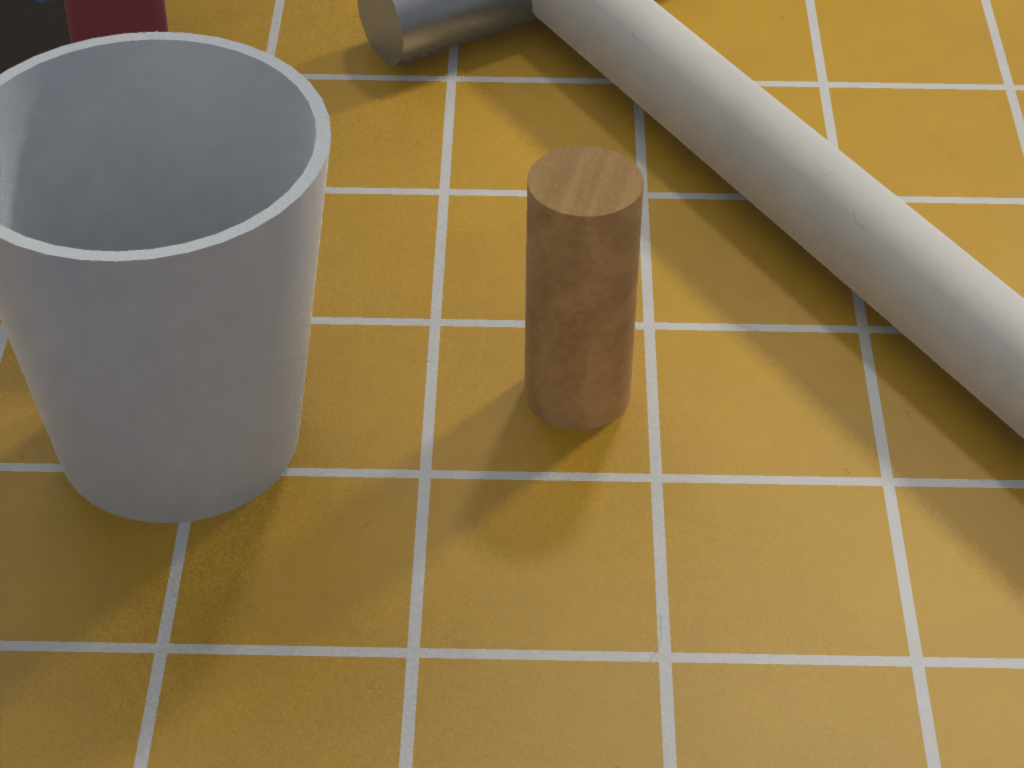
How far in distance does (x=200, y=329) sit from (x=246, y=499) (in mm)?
62

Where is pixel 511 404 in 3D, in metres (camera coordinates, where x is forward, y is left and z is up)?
(0.492, 0.000, -0.005)

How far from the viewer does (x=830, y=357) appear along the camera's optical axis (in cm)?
50.5

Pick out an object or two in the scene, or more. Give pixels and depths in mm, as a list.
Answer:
- cup (173, 328): 414 mm

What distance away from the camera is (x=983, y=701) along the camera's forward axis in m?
0.43

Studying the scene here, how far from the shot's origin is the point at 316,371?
0.50 meters

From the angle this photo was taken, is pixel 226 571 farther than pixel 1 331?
No

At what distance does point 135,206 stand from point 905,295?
181 mm

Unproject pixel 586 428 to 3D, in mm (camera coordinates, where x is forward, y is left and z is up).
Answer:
(486, -17, -10)

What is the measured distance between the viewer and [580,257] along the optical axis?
451mm

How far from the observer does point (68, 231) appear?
1.535 ft

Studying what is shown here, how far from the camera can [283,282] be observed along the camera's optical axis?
16.72 inches

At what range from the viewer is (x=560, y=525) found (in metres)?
0.46

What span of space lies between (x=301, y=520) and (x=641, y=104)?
170mm

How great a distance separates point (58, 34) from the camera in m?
0.57

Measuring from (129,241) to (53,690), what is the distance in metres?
0.11

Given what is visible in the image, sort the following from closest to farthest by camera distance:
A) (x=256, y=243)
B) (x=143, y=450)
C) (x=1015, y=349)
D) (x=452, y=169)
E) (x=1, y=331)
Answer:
(x=256, y=243)
(x=143, y=450)
(x=1015, y=349)
(x=1, y=331)
(x=452, y=169)

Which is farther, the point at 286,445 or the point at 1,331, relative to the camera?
the point at 1,331
